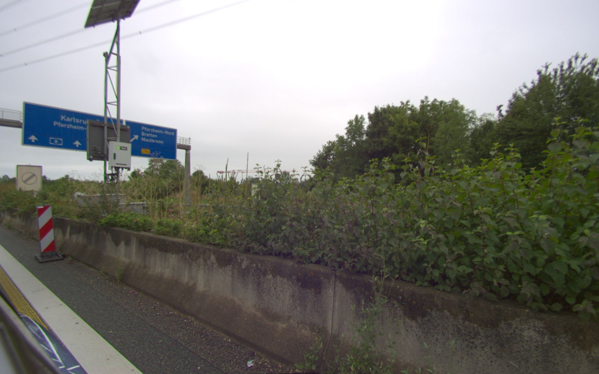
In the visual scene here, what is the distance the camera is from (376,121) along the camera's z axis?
3503cm

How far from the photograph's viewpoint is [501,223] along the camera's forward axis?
6.76 ft

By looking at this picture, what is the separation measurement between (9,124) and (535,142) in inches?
1825

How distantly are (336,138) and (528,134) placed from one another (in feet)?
62.4

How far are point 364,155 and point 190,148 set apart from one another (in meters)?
24.9

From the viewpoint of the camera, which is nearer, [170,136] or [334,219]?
[334,219]

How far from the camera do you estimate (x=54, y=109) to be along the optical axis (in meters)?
32.7

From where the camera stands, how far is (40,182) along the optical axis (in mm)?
20043

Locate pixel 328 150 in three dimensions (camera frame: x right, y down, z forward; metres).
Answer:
(4.50, -4.72, 42.31)

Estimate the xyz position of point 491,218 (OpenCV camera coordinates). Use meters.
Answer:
(1.37, 0.22, 2.17)

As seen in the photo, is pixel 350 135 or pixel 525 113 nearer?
pixel 525 113

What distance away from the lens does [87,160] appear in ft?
28.6

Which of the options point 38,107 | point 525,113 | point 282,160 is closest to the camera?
point 282,160

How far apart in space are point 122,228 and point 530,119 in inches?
1042

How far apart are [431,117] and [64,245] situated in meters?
33.3

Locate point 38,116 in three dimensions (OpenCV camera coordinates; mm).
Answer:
(-26095, -6854, 31710)

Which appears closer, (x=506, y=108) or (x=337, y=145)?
(x=506, y=108)

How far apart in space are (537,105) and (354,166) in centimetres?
1714

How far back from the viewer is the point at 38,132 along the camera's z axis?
31718 mm

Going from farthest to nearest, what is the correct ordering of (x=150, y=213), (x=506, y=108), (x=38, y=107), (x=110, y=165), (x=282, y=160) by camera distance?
(x=38, y=107)
(x=506, y=108)
(x=110, y=165)
(x=150, y=213)
(x=282, y=160)

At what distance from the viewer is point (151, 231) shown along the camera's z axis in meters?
5.87

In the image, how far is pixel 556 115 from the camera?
20439 mm

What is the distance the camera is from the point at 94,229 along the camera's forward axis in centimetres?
638
